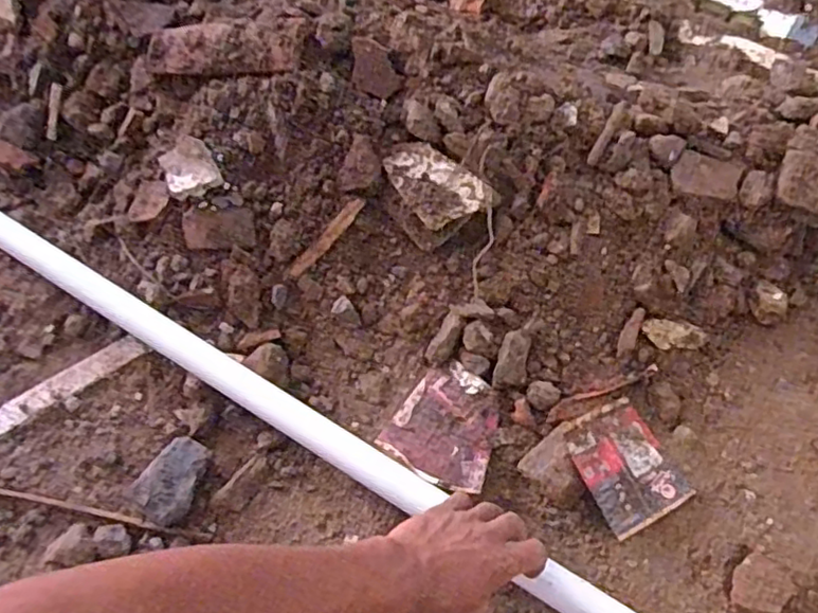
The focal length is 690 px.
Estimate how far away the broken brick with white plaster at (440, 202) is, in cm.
70.1
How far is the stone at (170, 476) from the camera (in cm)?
62.8
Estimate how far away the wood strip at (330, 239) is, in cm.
70.6
